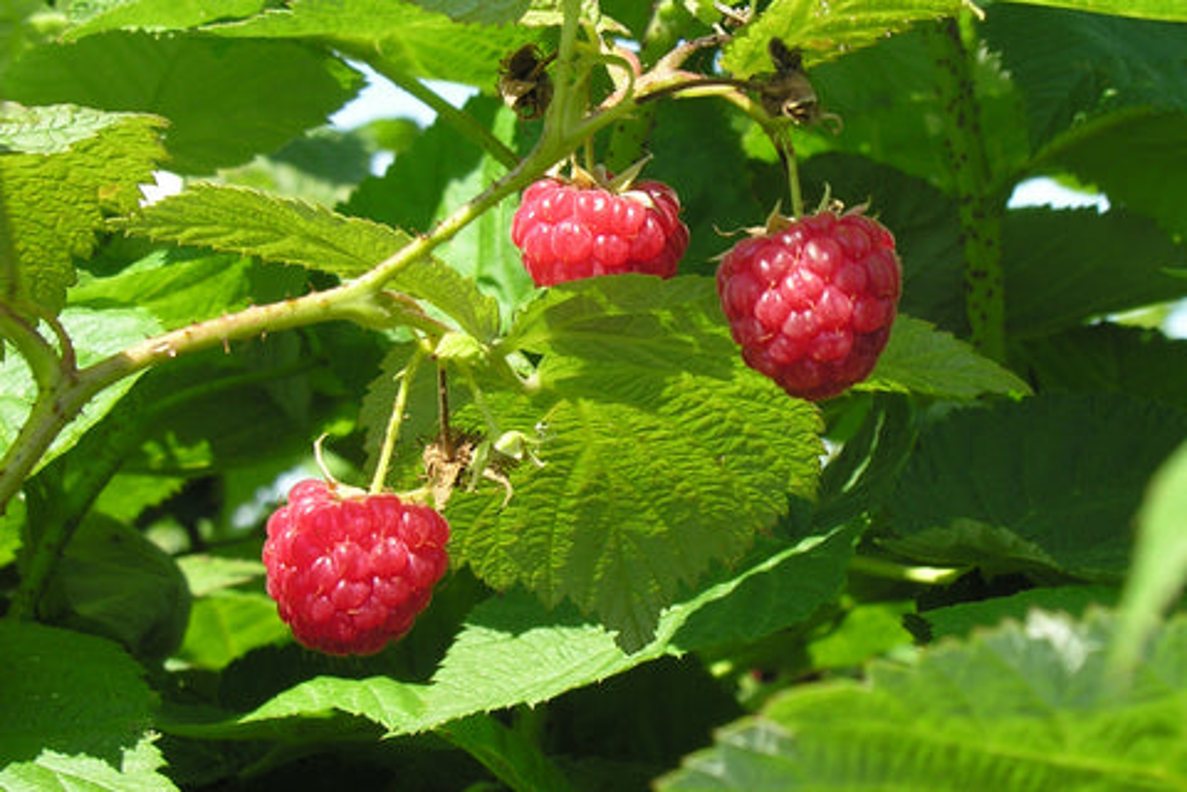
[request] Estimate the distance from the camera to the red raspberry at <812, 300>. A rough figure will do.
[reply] 26 cm.
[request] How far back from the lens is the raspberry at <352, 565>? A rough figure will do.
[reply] The depth is 27 cm.
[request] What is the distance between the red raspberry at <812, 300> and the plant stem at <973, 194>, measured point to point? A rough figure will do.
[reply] Around 11 cm.
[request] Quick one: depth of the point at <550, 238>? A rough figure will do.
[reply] I'd say 28 cm.
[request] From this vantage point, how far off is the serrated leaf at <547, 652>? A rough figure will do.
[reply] Roughly 30 cm.
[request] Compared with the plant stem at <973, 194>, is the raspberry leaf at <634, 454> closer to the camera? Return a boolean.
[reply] true
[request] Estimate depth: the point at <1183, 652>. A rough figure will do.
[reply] I'd estimate 19 cm.
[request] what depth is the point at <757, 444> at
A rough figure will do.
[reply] 28 cm.
